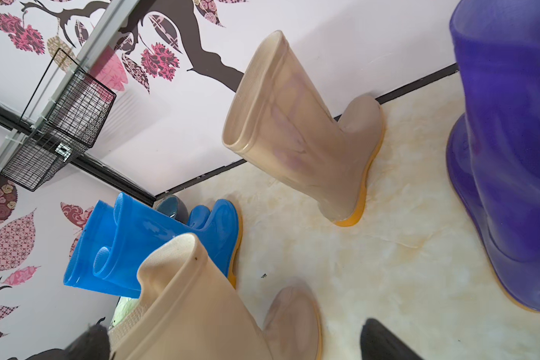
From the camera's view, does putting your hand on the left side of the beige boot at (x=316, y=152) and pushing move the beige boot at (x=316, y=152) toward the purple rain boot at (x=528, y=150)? yes
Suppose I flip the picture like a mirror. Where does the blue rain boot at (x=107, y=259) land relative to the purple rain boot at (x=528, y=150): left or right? right
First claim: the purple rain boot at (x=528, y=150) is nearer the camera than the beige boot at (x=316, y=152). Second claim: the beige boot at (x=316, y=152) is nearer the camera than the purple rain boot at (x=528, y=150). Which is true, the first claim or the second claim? the first claim
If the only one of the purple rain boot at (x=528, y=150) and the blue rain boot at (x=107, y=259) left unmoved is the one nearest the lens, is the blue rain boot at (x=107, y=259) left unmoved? no
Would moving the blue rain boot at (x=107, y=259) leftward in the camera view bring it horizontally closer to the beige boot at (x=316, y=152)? no
